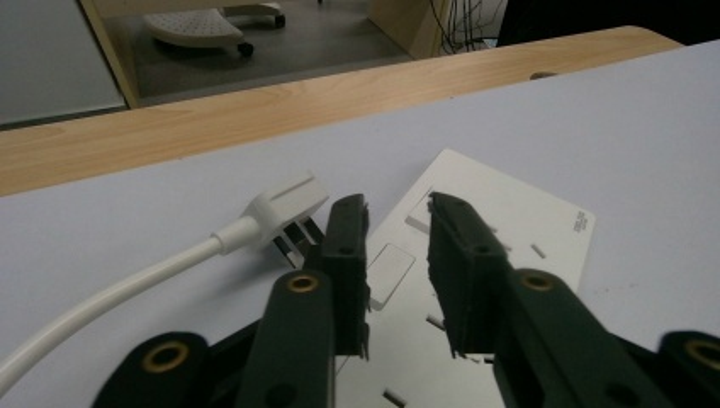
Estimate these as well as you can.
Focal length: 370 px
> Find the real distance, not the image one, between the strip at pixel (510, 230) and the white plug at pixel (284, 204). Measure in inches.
Roughly 4.1 inches.
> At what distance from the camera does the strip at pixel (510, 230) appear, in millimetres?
Around 170 millimetres.
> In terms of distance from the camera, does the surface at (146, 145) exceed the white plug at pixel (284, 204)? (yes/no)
Yes
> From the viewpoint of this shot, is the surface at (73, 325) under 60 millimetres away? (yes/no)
No
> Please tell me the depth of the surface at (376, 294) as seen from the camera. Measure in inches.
About 5.5 inches from the camera.
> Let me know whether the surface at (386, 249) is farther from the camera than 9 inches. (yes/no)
No
